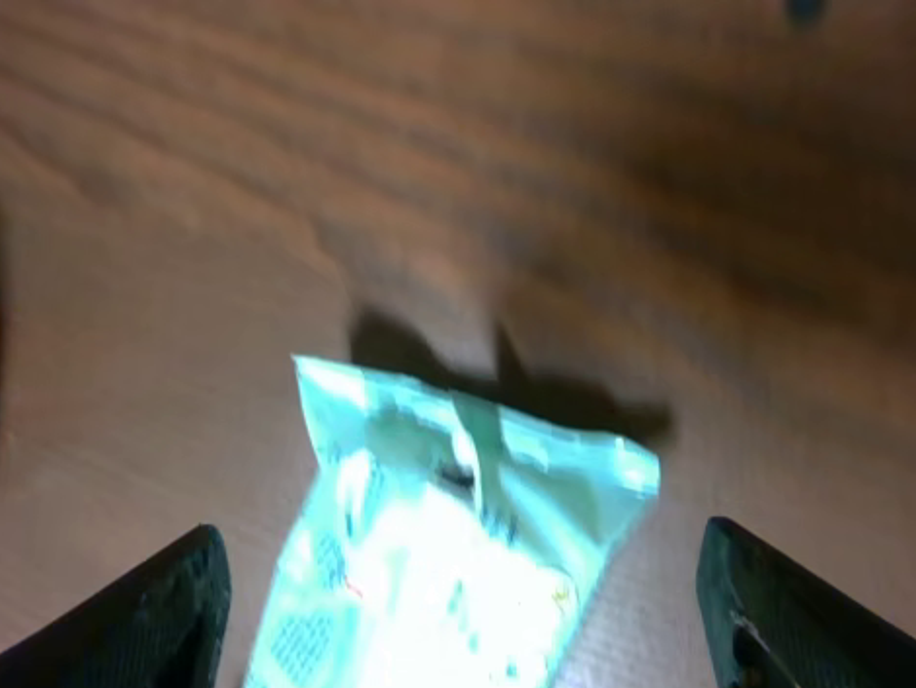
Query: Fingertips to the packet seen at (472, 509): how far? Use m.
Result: 0.037
